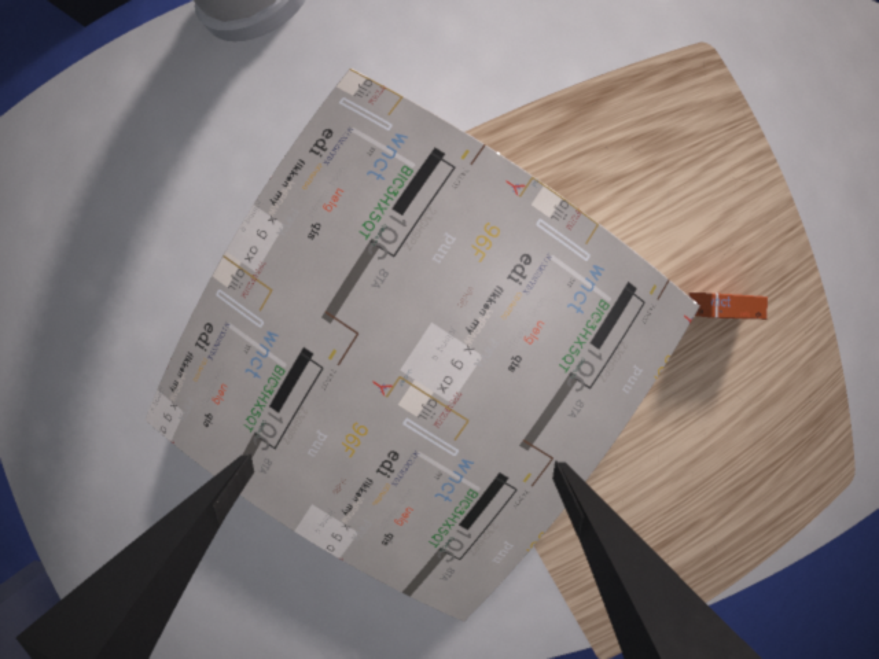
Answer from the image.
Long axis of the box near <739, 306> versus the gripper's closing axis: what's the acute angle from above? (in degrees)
0
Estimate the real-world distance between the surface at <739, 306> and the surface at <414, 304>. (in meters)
0.21
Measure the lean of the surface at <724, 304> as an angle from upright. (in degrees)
90
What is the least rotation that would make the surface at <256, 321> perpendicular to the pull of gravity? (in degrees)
0
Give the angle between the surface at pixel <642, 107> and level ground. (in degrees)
0
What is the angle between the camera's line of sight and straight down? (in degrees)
5
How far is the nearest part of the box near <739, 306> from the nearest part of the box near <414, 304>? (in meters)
0.02
